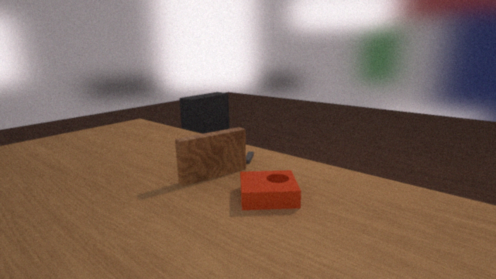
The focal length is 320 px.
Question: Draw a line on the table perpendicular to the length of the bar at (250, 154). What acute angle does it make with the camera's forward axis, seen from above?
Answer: 80°

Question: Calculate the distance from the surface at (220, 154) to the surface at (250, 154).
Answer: 0.14 meters

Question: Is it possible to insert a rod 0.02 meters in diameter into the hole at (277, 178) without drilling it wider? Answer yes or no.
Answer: yes

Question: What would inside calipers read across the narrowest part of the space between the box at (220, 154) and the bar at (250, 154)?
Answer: 0.02 meters

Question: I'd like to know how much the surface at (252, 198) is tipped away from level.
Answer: 90°

